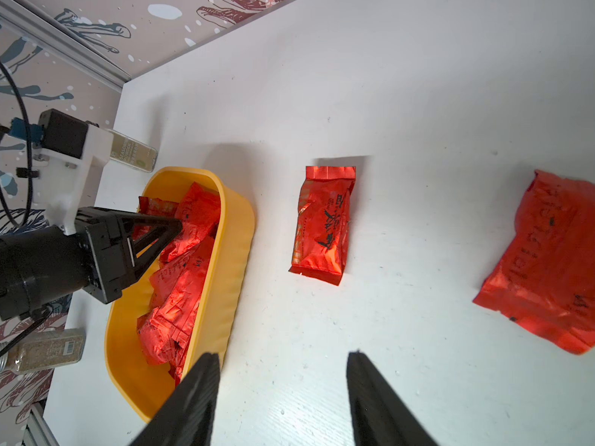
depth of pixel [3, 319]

0.155 m.

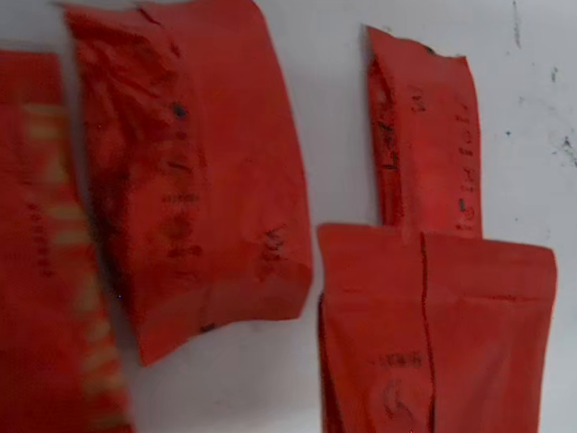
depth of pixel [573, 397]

0.253 m.

